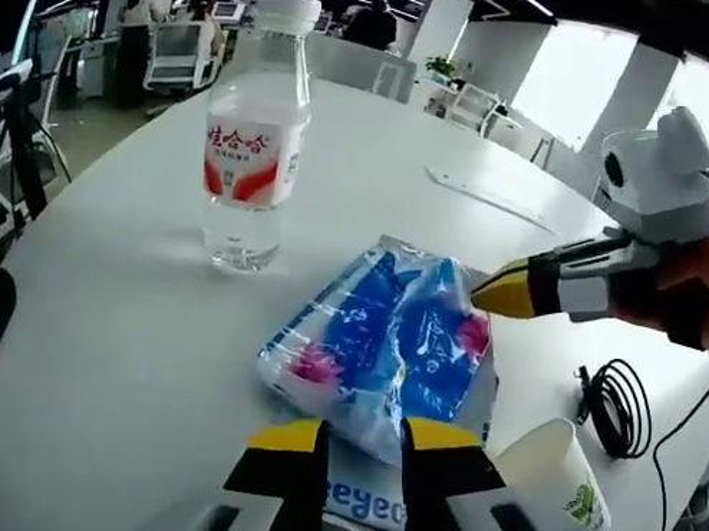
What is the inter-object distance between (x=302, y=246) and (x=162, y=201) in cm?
13.8

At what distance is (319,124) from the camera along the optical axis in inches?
18.88

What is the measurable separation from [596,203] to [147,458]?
2.684m

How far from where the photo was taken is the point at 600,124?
2.087 metres

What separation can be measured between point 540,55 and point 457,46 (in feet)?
6.805

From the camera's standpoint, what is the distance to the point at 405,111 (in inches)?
31.65

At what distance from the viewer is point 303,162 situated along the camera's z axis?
0.352 m

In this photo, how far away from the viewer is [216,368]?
0.149m

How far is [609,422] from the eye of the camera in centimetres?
17.0

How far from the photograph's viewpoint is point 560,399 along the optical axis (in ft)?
0.660

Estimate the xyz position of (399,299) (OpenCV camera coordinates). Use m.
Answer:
(0.029, 0.021, 0.189)

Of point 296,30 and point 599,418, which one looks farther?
point 599,418

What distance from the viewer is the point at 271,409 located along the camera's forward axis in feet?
0.467

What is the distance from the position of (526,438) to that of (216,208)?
0.237 m

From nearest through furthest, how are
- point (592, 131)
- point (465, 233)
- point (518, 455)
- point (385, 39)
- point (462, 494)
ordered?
point (462, 494), point (518, 455), point (465, 233), point (385, 39), point (592, 131)

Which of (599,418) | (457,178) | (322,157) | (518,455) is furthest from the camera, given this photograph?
(457,178)

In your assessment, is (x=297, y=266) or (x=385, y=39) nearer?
(x=297, y=266)

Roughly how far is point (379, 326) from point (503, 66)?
5.619m

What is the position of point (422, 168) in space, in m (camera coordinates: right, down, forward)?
(0.107, -0.156, 0.461)

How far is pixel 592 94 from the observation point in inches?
88.42

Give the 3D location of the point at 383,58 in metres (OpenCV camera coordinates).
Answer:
(0.093, -0.715, 0.864)

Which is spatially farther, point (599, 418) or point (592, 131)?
point (592, 131)

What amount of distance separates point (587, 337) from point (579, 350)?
0.044m
